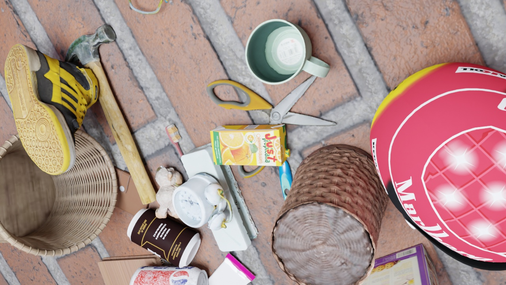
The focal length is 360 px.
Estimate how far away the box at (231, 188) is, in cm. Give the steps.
Edge pixels: (198, 147), (242, 250)
Actual size: about 20.2 cm
Apparent size = sqrt((242 - 198)^2 + (250 - 147)^2) = 112 px
Depth = focal length * actual size / apparent size = 360 * 20.2 / 112 = 64.9 cm
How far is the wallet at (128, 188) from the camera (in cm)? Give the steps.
Edge pixels: (114, 167), (139, 209)
Actual size: about 10.1 cm
Apparent size = sqrt((139 - 114)^2 + (209 - 167)^2) = 49 px
Depth = focal length * actual size / apparent size = 360 * 10.1 / 49 = 74.2 cm
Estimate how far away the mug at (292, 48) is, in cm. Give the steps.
Edge pixels: (247, 64), (328, 65)
Actual size: about 11.7 cm
Apparent size = sqrt((328 - 247)^2 + (65 - 64)^2) = 81 px
Depth = focal length * actual size / apparent size = 360 * 11.7 / 81 = 52.0 cm
